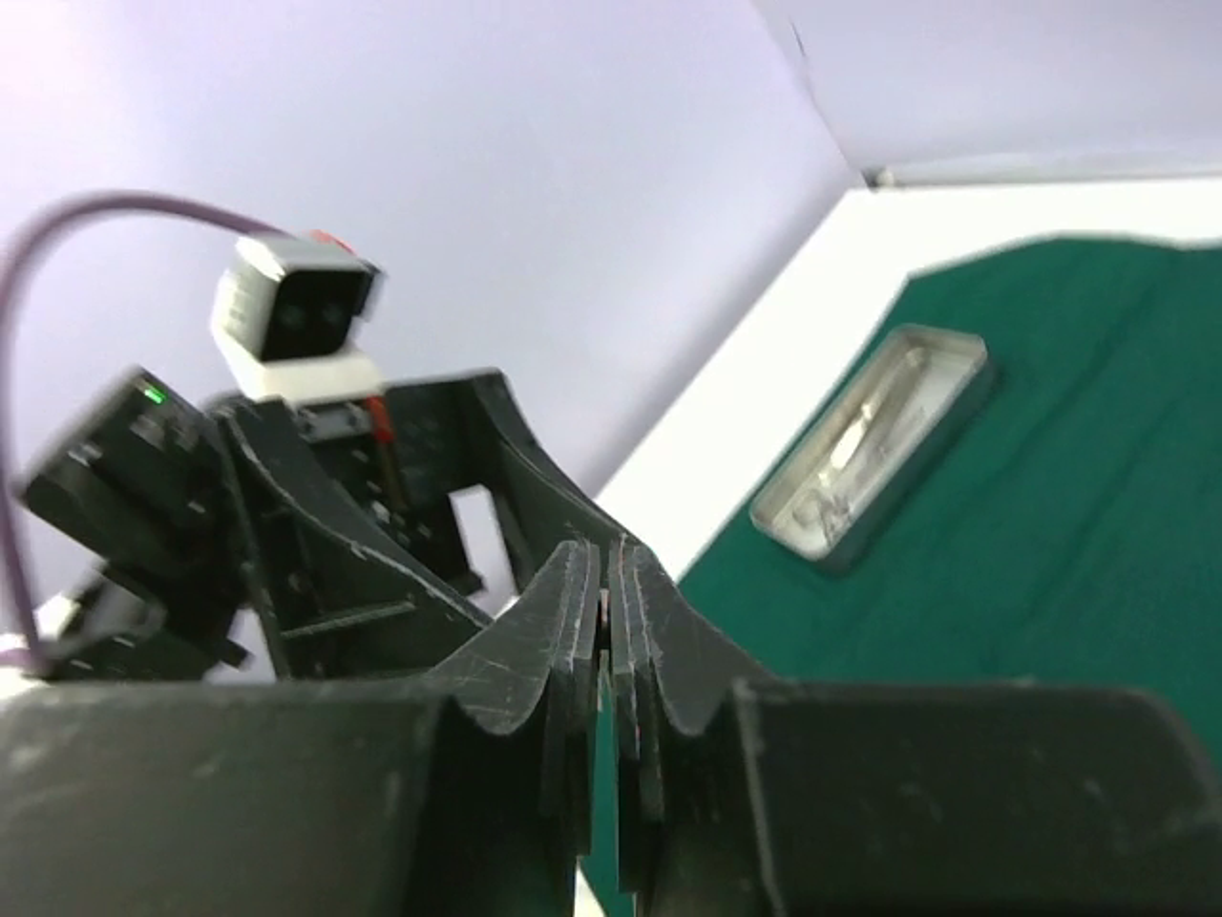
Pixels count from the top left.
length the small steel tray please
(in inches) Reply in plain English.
Roughly 8.2 inches at its longest.
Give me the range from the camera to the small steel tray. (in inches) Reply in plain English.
Depth: 22.9 inches.
